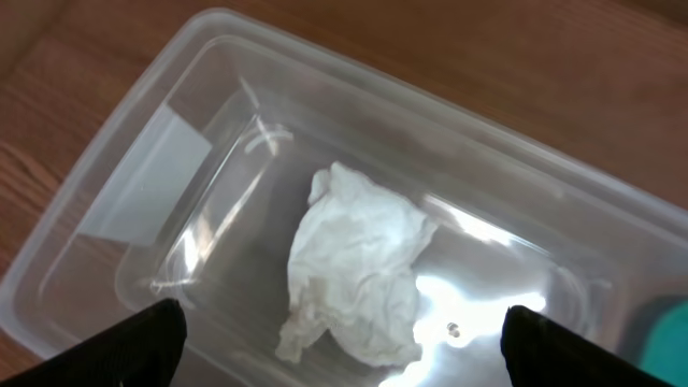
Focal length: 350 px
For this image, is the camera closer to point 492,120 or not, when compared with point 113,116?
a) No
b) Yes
a) No
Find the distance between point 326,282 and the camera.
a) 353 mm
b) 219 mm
b) 219 mm
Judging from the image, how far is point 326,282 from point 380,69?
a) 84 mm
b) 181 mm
b) 181 mm
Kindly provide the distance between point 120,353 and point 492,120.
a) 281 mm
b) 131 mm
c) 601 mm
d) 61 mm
a) 281 mm
